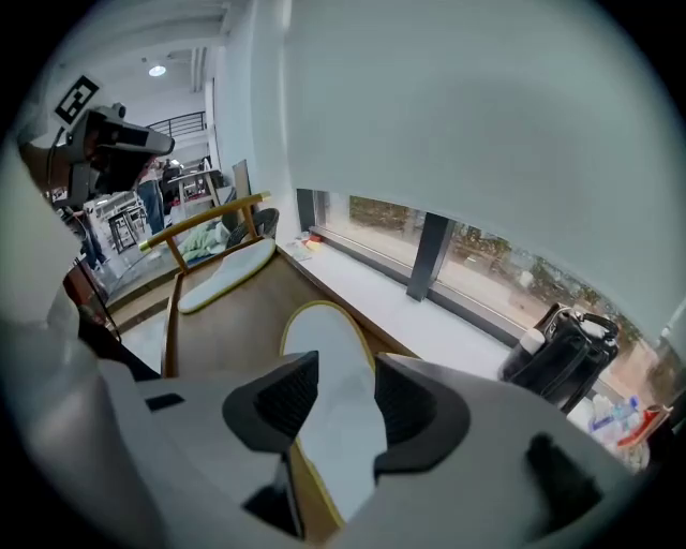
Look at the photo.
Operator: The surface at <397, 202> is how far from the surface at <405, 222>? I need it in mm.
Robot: roughly 279 millimeters
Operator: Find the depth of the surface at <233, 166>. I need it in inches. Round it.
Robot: It's about 50 inches away.
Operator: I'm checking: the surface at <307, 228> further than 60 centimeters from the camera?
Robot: yes
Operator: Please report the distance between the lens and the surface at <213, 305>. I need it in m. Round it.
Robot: 0.26 meters from the camera.
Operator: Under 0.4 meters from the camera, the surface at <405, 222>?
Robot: no
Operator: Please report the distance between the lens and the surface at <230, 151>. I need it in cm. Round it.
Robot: Somewhere near 123 centimeters.
